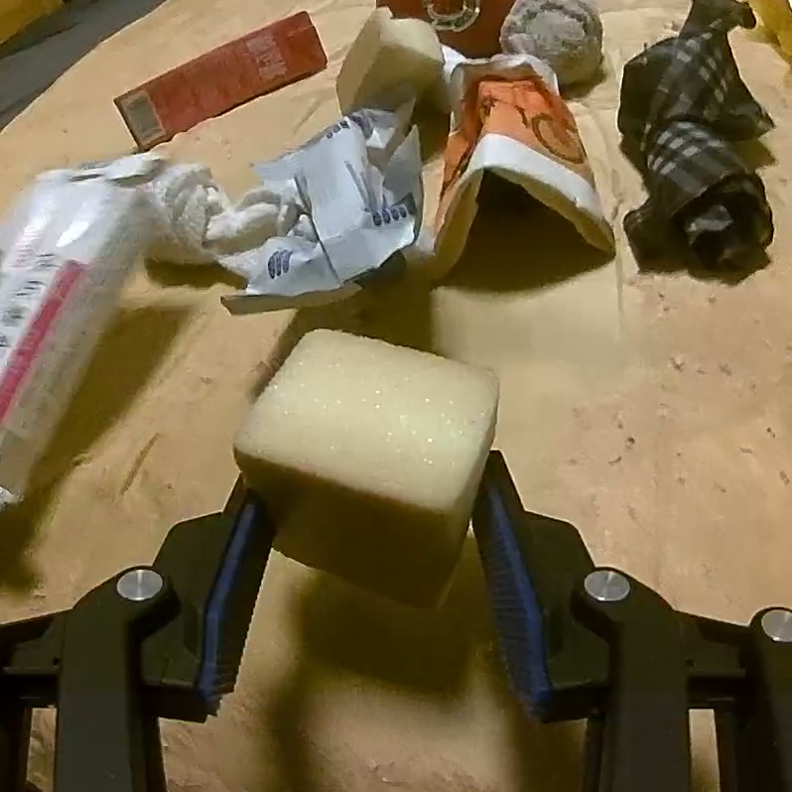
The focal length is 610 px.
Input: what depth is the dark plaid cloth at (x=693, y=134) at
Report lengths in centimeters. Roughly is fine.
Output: Maybe 18 centimeters.
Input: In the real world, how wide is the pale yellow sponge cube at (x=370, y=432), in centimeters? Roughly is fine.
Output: Probably around 4 centimeters.
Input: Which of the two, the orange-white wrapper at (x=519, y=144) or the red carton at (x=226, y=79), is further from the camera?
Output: I think the red carton.
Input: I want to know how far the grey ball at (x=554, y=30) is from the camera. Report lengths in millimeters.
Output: About 253 millimeters from the camera.
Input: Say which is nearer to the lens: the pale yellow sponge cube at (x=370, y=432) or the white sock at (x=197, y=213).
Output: The pale yellow sponge cube sits closer.
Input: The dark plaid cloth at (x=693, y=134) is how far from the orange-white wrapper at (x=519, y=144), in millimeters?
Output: About 60 millimeters.
